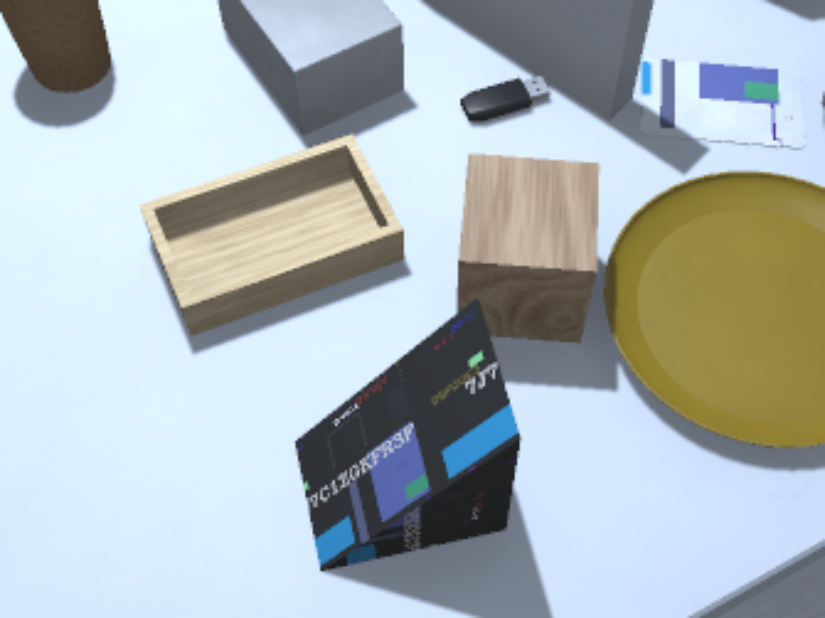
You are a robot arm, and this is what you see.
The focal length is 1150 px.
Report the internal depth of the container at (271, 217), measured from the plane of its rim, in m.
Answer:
0.019
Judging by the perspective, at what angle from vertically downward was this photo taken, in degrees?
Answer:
33
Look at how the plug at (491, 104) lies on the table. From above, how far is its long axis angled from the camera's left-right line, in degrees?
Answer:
21
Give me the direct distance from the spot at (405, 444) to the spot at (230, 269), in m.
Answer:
0.148
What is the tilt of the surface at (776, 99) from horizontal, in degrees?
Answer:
0
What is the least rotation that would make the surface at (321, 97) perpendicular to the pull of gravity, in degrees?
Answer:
90
